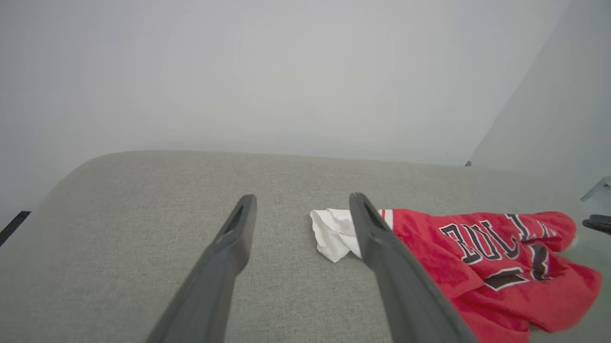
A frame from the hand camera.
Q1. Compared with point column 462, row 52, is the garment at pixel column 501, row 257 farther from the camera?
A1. no

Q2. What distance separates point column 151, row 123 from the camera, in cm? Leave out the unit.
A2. 50.7

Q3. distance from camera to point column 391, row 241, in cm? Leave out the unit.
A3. 7.3

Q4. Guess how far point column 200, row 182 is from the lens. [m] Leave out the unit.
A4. 0.359

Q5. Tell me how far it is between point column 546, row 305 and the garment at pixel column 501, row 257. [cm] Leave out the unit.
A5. 5.7

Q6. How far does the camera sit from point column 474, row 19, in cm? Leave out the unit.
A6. 50.5

